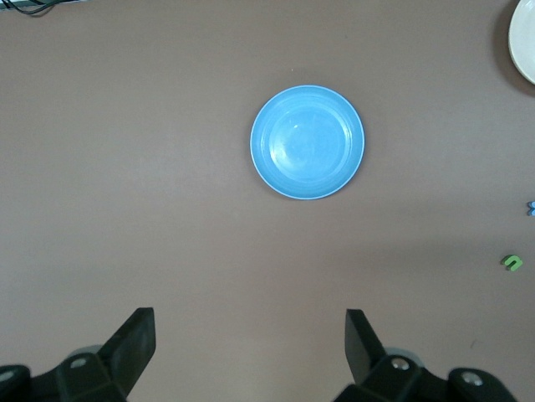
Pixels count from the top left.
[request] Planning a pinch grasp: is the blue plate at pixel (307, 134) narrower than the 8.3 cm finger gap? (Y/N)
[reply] N.
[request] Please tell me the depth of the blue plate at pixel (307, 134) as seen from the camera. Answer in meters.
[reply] Roughly 0.590 m.
